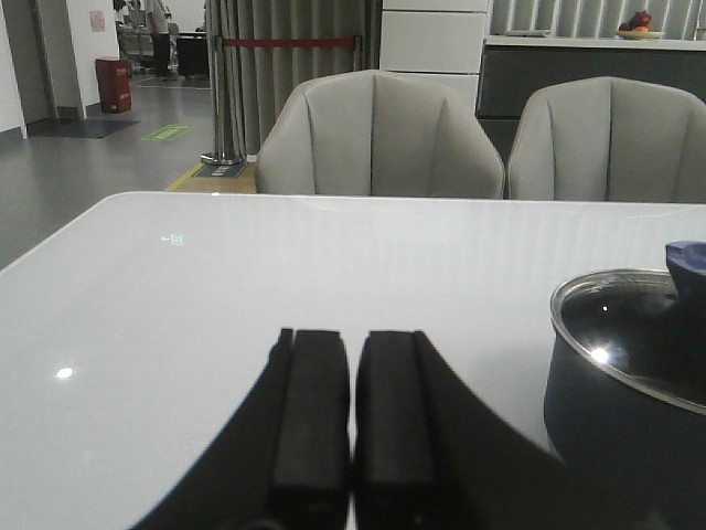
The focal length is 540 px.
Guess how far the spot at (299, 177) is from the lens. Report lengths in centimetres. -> approximately 105.7 cm
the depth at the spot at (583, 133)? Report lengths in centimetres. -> approximately 112.5 cm
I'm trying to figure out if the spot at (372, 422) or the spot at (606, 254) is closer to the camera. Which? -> the spot at (372, 422)
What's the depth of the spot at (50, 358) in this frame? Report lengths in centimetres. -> approximately 44.4 cm
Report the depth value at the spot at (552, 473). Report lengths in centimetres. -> approximately 7.1 cm
